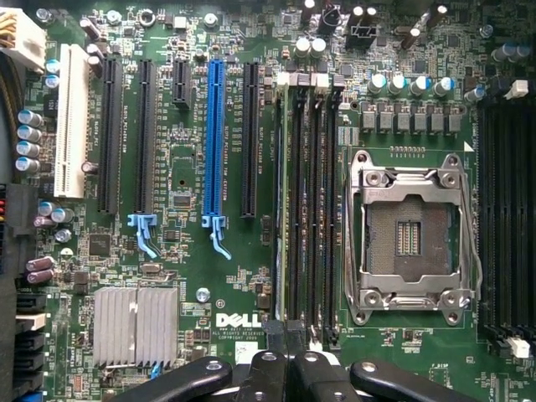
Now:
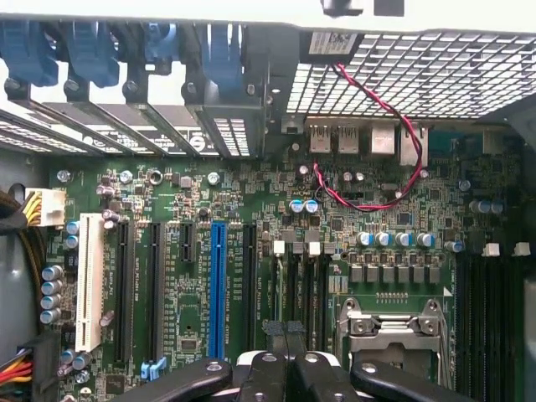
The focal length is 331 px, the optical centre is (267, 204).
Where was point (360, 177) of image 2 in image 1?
[372, 14]
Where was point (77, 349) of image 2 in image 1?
[56, 195]
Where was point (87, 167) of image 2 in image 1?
[71, 6]
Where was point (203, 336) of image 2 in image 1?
[197, 191]
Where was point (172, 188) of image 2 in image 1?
[165, 30]
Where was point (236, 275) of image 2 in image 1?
[235, 124]
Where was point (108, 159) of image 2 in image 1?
[94, 0]
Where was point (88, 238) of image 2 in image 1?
[70, 73]
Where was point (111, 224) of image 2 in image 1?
[97, 60]
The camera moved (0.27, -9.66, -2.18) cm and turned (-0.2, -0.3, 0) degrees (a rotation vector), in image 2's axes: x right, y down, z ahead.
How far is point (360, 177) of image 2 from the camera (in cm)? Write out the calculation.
Match in image 1: (372, 14)
Lens distortion: small
With the camera's turn undone = (372, 14) rotated by (0.2, 0.3, 0) degrees = (374, 12)
Shift in y = 12 − 177 = -165 px
Pixels from centre = 12 − 204 = -192 px
Depth = (focal length × move down − pixels from centre × move ahead) ÷ shift = (331 × (-9.66) − (-192) × (-2.18)) ÷ (-165) = (-3197.46 − 418.56) ÷ (-165) = -3616.02 ÷ (-165) = 21.9 cm
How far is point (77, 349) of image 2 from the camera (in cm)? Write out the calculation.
Match in image 1: (56, 195)
Lens distortion: small
With the camera's turn undone = (56, 195) rotated by (0.2, 0.3, 0) degrees = (58, 194)
Shift in y = 194 − 349 = -155 px
Pixels from centre = 194 − 204 = -10 px
Depth = (focal length × move down − pixels from centre × move ahead) ÷ shift = (331 × (-9.66) − (-10) × (-2.18)) ÷ (-155) = (-3197.46 − 21.8) ÷ (-155) = -3219.26 ÷ (-155) = 20.8 cm
